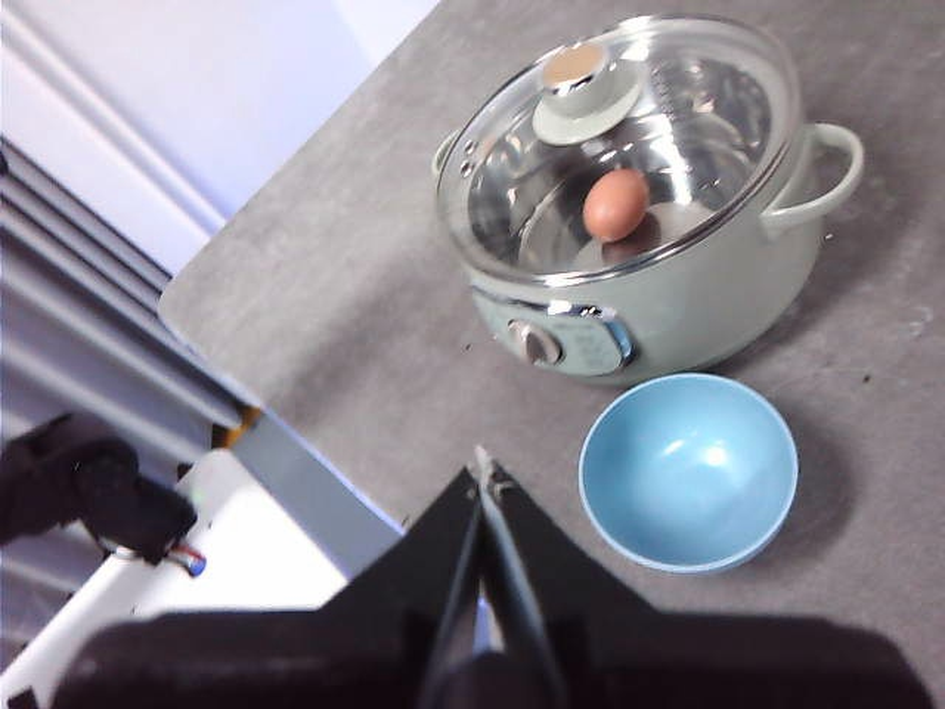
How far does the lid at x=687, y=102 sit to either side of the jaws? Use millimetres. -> right 148
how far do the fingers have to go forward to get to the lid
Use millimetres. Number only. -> 400
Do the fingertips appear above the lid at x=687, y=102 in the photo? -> no
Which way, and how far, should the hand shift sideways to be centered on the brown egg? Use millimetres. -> right 95
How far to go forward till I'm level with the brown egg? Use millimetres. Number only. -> 363
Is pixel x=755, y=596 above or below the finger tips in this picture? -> below
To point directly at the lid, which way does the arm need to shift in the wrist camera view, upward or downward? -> up
